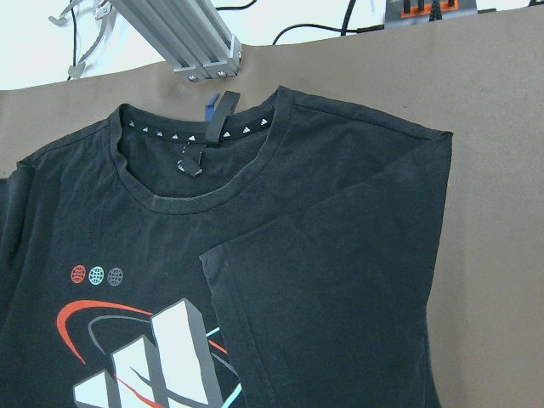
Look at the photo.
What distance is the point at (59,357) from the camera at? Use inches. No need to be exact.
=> 15 inches.
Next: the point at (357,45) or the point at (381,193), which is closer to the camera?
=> The point at (381,193).
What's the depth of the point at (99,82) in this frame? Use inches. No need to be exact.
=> 18 inches.
